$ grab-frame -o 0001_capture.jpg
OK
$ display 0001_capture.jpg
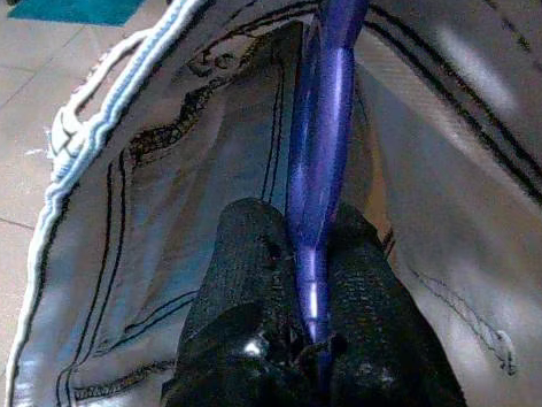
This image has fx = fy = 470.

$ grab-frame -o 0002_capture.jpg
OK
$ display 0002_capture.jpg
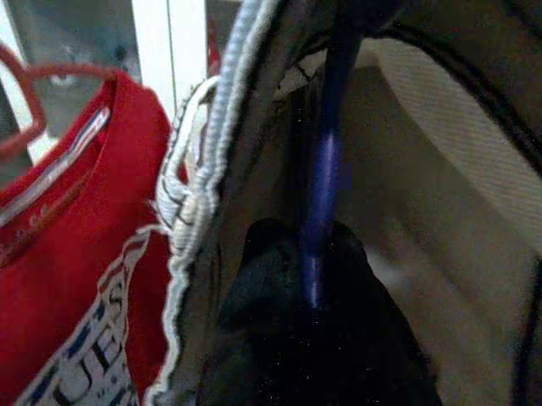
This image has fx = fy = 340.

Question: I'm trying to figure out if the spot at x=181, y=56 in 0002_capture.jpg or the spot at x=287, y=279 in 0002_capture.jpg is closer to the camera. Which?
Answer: The spot at x=287, y=279 in 0002_capture.jpg.

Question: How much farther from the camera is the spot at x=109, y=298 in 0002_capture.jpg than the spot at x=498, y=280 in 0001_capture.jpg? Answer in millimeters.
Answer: 170 millimetres.

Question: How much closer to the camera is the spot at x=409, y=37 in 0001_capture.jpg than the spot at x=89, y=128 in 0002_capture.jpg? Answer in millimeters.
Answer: 162 millimetres.

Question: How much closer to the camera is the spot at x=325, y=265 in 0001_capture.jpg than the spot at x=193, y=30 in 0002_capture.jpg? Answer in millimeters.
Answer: 498 millimetres.

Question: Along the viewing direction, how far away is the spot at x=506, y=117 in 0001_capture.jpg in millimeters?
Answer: Roughly 77 millimetres.

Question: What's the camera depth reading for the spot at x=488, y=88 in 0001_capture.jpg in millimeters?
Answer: Roughly 75 millimetres.

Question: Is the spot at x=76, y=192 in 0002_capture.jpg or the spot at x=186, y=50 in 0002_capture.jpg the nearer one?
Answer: The spot at x=76, y=192 in 0002_capture.jpg.

